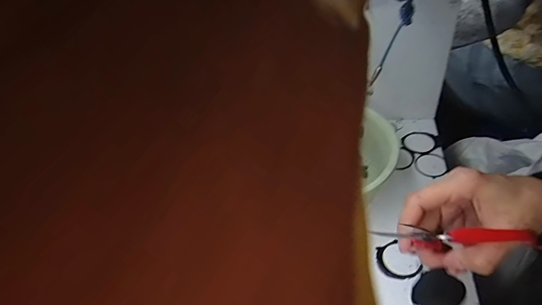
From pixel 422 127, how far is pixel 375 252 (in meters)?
0.231

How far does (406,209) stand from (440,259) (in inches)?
1.82

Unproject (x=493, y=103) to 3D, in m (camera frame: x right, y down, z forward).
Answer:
(0.573, -0.126, 0.903)

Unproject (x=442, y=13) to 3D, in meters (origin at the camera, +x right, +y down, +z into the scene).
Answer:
(0.218, -0.176, 0.445)

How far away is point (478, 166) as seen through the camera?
28.45 inches

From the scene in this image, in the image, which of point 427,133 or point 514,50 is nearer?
point 427,133

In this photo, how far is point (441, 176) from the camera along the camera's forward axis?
470mm

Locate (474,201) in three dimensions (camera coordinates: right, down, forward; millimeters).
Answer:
(153, 37, 263)

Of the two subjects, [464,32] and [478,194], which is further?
[464,32]

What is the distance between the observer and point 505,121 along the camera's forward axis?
0.928 m

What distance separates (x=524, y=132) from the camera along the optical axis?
3.064ft

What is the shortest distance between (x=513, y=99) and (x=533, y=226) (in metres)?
0.760

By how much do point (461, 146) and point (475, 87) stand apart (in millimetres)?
233

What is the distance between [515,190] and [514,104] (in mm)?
762

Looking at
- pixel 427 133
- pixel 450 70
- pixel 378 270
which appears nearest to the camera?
pixel 378 270

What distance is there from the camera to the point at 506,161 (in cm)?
65.3

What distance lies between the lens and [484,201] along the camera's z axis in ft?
0.853

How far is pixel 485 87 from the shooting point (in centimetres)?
88.7

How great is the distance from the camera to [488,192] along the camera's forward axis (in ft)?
0.855

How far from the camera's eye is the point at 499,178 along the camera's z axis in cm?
26.7

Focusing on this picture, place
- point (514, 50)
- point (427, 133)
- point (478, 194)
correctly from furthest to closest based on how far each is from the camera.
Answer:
point (514, 50), point (427, 133), point (478, 194)

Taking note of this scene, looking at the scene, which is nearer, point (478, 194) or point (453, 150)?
point (478, 194)

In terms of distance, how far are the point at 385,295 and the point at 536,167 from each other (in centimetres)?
36.3
